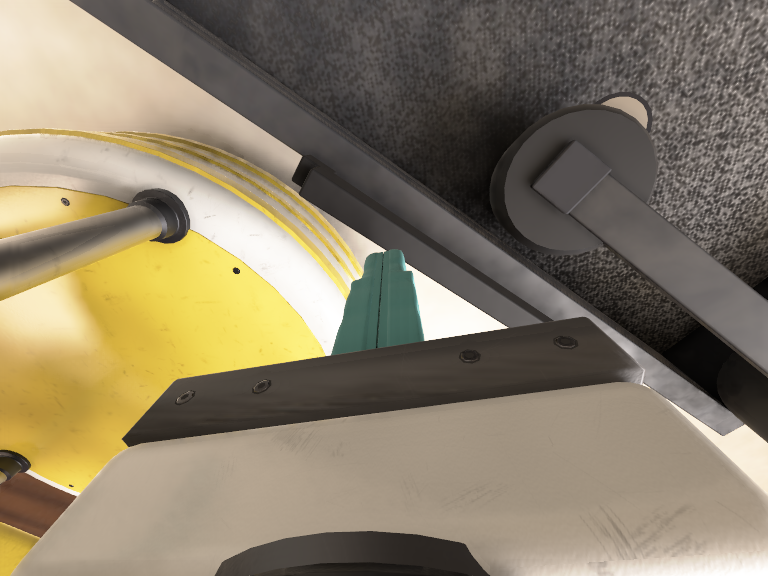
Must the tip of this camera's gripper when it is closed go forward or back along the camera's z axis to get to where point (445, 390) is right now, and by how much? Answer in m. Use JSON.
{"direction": "back", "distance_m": 0.125}

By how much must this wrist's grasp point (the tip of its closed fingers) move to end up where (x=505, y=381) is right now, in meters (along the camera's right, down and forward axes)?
(0.022, 0.030, -0.126)

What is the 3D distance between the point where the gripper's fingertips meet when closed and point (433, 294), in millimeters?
341

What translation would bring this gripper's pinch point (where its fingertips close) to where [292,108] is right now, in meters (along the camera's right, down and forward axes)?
(-0.066, -0.113, 0.021)

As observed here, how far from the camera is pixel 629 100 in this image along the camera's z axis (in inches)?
9.21

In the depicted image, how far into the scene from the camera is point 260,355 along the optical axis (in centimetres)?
32.9

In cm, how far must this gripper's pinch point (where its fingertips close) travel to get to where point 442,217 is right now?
8.1

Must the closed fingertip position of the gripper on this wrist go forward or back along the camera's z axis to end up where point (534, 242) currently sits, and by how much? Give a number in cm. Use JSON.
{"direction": "forward", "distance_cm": 5.7}

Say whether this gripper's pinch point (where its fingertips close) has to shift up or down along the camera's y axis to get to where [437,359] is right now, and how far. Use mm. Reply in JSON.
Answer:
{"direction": "down", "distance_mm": 28}

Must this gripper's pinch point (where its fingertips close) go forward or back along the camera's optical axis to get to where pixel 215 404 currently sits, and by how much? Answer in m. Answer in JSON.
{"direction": "back", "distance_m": 0.115}

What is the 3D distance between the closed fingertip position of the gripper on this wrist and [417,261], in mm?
35

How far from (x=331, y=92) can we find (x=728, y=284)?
1.176 feet

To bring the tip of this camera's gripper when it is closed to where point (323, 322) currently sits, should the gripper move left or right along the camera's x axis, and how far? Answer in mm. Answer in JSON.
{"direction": "left", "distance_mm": 65}

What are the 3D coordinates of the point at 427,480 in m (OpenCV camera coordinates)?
(0.007, 0.029, 0.044)

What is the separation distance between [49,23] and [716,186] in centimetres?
79.1

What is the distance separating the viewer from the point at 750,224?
32.9 cm

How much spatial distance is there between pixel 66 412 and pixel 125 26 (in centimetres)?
44.6

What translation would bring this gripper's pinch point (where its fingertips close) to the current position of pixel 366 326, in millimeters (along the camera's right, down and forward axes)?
(-8, 26, -78)

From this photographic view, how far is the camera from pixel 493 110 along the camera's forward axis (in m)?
0.287

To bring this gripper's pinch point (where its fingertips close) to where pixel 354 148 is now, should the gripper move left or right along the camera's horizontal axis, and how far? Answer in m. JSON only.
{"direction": "left", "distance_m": 0.024}
